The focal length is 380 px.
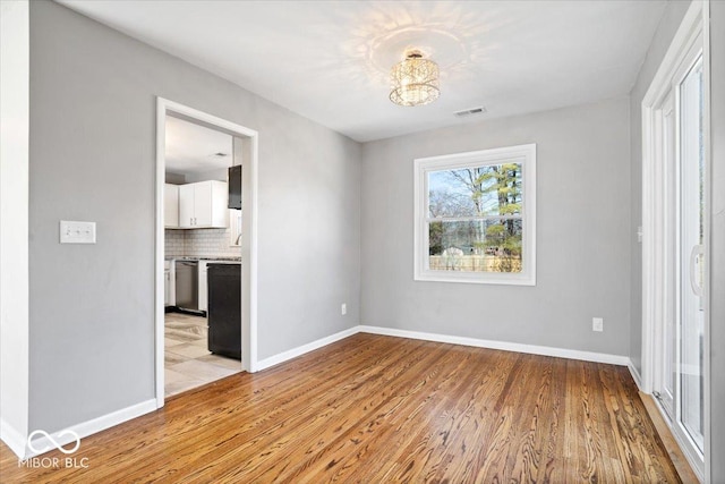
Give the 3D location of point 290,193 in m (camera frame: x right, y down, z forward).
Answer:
(-0.73, -0.49, 3.81)

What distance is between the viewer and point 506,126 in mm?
4035

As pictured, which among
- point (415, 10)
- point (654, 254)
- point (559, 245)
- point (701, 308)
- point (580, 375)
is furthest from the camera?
point (559, 245)

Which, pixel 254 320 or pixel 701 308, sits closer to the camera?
pixel 701 308

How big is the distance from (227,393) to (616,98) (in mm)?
4229

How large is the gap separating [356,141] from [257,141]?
5.78 ft

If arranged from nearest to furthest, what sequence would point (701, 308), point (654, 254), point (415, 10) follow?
1. point (701, 308)
2. point (415, 10)
3. point (654, 254)

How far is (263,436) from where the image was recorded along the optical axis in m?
2.19

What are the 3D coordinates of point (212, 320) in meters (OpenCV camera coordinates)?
(-1.55, 0.81, 3.90)

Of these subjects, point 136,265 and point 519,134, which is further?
point 519,134

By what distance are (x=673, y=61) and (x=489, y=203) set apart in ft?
7.27

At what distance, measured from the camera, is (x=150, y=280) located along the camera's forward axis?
8.39 ft

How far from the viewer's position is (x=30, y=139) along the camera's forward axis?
1989 millimetres

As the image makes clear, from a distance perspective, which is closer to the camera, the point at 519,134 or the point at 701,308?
the point at 701,308

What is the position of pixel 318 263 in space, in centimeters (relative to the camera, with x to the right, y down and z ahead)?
(-49, 24, 421)

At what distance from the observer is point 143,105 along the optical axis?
2520 millimetres

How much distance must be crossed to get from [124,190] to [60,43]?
0.85 metres

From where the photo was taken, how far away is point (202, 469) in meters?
1.86

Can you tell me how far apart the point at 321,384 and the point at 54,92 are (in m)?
2.58

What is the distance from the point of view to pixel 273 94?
3414 millimetres

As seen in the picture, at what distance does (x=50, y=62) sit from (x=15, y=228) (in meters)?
0.92

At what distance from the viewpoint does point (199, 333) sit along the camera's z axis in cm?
488

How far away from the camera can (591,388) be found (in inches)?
115
